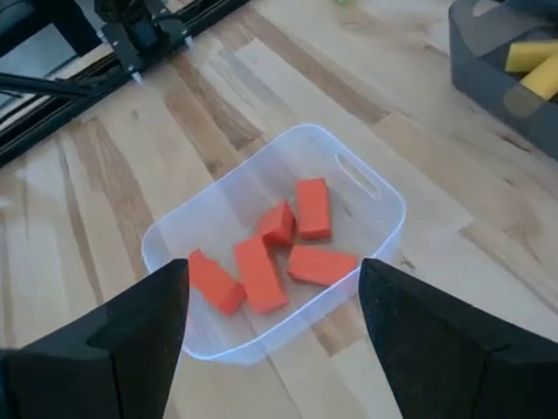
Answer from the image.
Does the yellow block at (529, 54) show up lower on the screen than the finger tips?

No.

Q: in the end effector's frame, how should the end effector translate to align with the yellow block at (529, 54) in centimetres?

Right 27.1 centimetres; up 7.3 centimetres.

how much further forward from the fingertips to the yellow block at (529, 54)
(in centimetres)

Approx. 30.1 centimetres.

